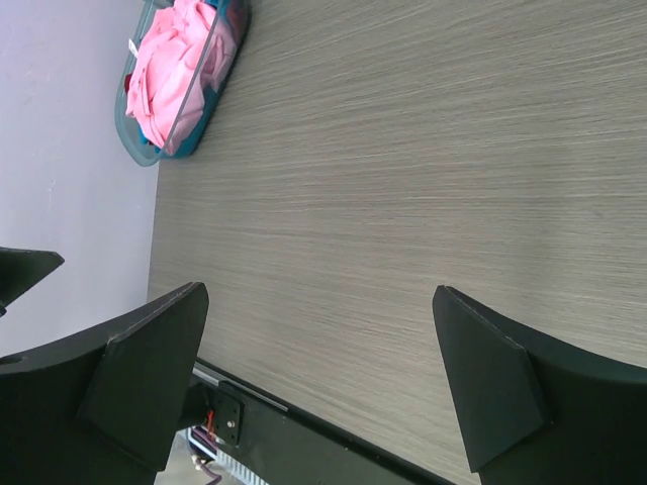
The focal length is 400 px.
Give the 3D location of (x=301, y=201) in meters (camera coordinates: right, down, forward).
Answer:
(-0.032, -0.055, 0.542)

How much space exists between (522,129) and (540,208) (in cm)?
7.5

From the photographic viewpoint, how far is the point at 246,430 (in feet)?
1.929

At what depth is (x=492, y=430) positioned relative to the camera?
0.096 metres

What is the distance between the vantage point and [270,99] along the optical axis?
1.956 ft

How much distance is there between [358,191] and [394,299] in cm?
13.6

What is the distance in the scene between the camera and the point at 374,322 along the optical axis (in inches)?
17.94

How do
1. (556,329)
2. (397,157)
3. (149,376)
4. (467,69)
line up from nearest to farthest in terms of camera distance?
(149,376)
(556,329)
(467,69)
(397,157)

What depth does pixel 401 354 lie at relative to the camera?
431 millimetres

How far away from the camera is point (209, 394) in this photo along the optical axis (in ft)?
2.098

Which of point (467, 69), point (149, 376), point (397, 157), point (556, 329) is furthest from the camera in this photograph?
point (397, 157)

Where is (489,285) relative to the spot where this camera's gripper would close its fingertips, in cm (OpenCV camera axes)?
(15.9, 2.3, 22.4)

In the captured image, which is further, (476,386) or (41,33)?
(41,33)

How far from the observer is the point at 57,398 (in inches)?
2.62

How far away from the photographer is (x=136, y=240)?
84.2cm

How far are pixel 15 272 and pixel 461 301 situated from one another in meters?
0.400

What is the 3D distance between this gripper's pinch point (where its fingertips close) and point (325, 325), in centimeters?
36.6

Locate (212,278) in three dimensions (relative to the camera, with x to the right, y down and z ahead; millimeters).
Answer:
(-190, 62, 670)

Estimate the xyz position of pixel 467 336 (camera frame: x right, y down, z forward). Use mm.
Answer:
(41, 27, 112)

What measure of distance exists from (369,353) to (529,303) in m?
0.185

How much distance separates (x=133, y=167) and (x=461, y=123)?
0.688m

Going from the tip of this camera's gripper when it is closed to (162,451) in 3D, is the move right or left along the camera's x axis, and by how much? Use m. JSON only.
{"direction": "left", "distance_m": 0.043}

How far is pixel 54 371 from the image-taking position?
0.066 meters

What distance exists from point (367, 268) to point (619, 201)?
248 millimetres

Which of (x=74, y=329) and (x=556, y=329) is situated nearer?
(x=556, y=329)

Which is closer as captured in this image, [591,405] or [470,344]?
[591,405]

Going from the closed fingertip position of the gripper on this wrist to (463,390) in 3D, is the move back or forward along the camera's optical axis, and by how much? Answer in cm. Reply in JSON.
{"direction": "back", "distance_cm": 3.3}
